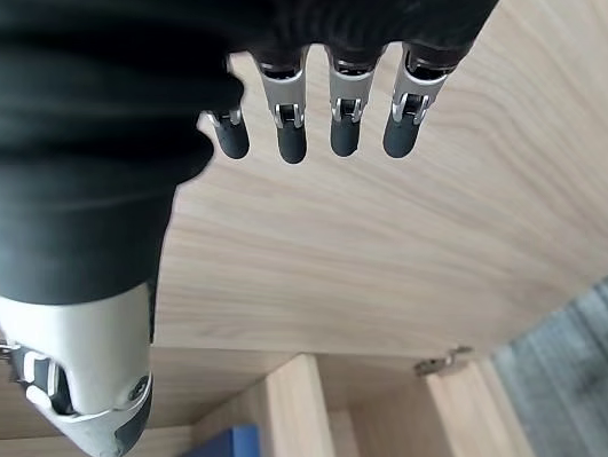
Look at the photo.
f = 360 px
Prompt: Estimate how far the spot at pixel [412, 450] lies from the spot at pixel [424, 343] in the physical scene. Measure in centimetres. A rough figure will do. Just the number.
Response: 30

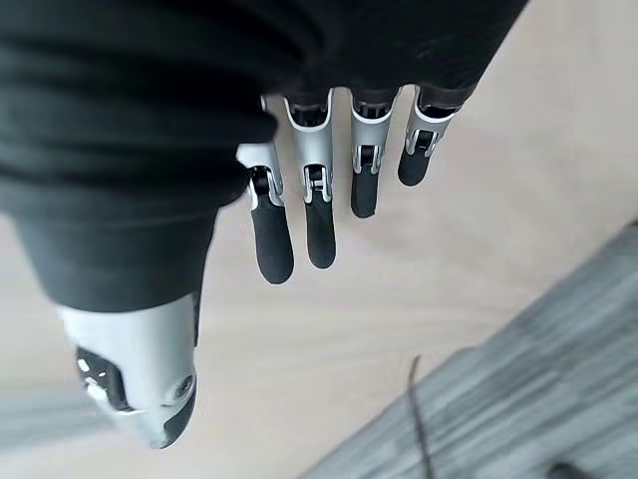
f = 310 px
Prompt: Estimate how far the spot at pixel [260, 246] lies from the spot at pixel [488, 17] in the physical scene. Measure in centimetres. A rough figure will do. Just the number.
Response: 14

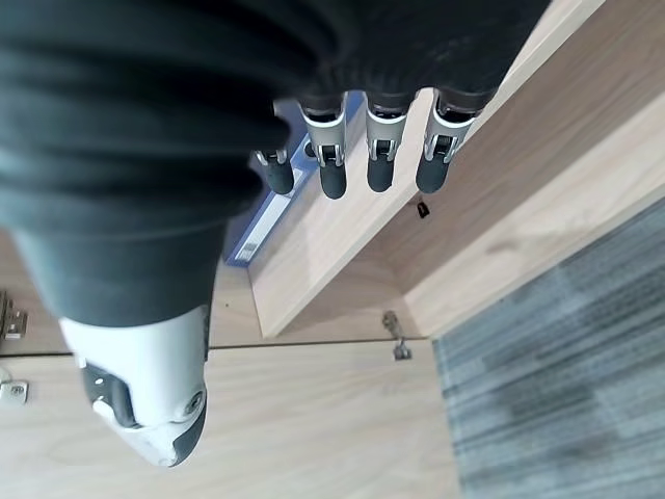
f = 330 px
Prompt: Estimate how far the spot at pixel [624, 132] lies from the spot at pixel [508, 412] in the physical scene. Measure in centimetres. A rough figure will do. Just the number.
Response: 50

